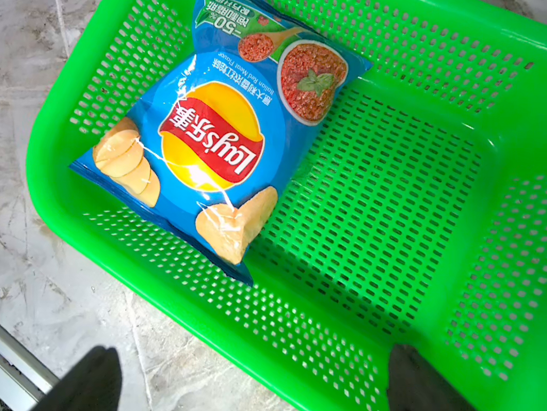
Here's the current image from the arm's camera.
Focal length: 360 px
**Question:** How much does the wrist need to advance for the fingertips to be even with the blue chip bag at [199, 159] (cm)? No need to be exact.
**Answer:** About 17 cm

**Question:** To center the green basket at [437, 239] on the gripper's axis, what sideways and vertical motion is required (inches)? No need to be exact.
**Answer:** Right 6 in, down 4 in

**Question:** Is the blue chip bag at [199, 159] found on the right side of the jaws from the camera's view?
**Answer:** No

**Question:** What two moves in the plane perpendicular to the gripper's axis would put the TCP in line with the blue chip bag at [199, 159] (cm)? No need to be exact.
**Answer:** Left 4 cm, down 3 cm

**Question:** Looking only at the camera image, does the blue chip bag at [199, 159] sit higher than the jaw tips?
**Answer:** Yes

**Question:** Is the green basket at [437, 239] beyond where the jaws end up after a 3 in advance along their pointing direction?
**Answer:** Yes

